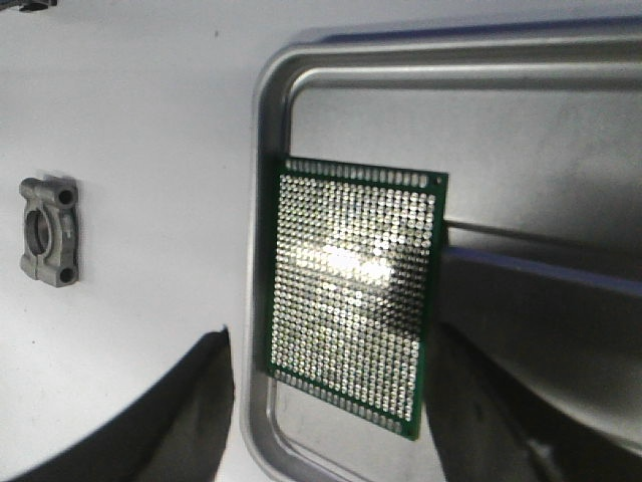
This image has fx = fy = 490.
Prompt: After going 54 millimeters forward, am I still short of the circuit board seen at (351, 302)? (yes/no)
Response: no

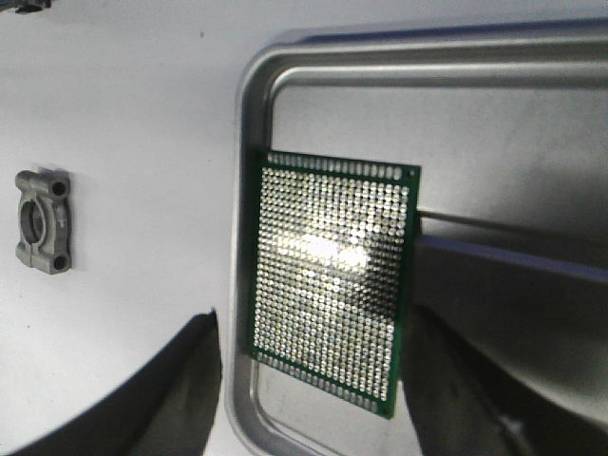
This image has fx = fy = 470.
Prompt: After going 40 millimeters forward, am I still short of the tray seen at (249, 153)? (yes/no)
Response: yes

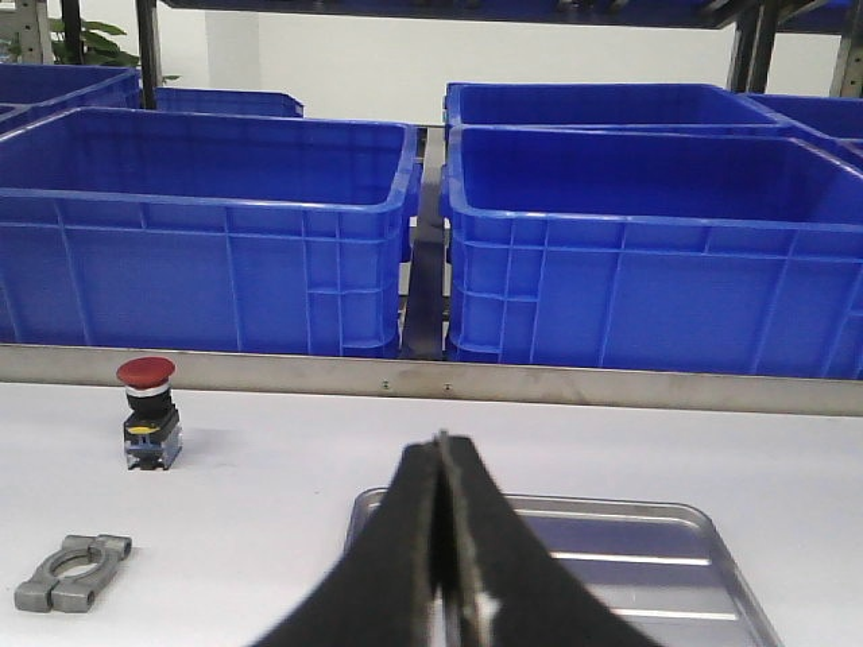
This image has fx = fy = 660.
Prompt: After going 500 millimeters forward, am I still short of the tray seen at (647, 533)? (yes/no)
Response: no

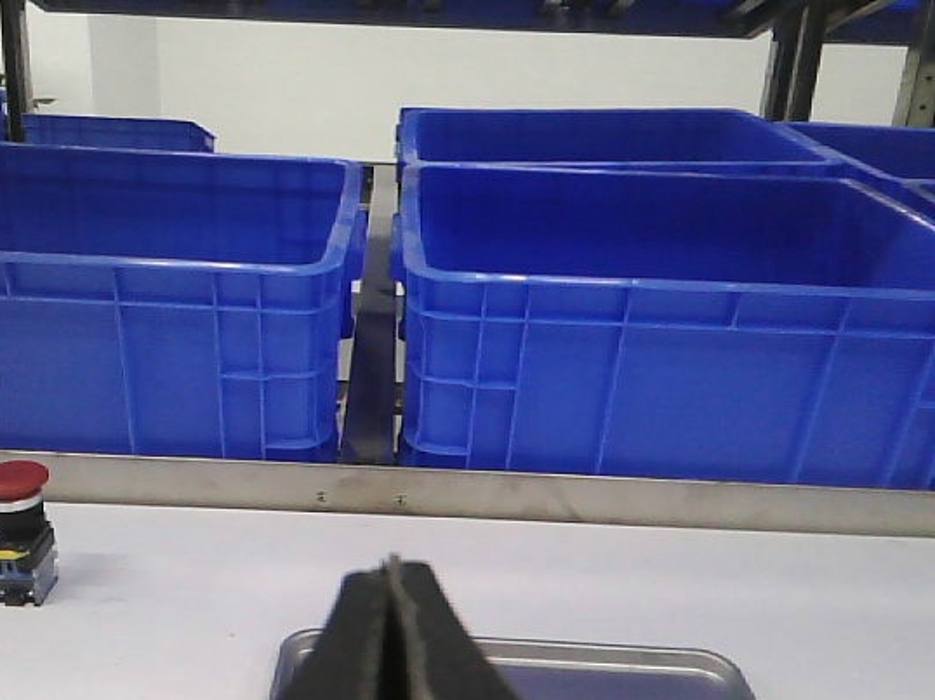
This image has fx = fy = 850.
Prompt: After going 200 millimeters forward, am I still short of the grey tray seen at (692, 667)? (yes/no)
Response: yes

